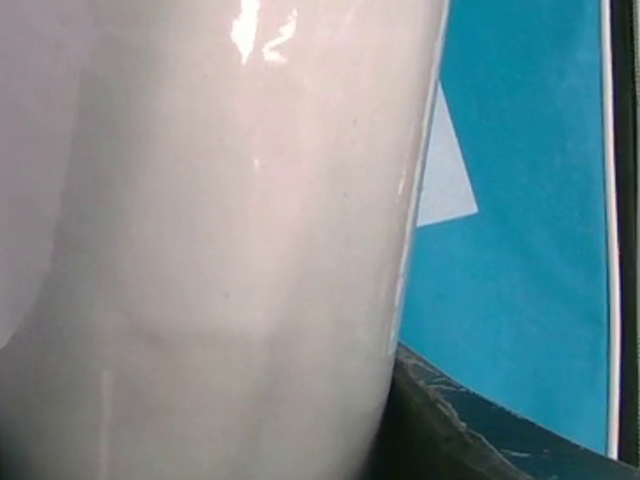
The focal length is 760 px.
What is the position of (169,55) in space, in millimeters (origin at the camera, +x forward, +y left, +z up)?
(76, 15, 19)

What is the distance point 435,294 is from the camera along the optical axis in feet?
0.901

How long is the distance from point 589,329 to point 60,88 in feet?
0.771

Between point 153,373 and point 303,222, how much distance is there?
2.4 centimetres

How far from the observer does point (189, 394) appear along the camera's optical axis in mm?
87

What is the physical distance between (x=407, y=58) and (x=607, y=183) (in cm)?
20.8

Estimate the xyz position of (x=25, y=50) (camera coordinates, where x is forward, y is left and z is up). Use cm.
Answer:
(7.7, 3.1, 2.0)

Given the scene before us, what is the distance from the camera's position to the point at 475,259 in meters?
0.276

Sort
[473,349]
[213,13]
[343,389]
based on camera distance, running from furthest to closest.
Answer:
[473,349] → [343,389] → [213,13]

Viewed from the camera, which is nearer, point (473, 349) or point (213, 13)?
point (213, 13)

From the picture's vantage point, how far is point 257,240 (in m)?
0.084

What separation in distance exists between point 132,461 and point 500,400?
0.202 metres

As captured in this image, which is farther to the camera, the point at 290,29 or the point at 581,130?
the point at 581,130

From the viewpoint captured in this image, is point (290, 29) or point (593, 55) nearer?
point (290, 29)

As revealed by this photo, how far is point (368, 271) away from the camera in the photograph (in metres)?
0.096

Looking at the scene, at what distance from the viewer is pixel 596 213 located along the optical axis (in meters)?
0.279

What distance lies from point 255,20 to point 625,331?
0.239 meters

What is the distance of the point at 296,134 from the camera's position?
83 millimetres

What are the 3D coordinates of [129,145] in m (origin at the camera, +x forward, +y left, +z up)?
(0.078, 0.020, 0.010)

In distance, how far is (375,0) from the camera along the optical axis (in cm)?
8.5

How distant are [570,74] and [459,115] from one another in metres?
0.040

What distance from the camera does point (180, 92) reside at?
0.077m

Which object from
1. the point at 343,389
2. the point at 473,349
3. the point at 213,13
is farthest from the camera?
the point at 473,349
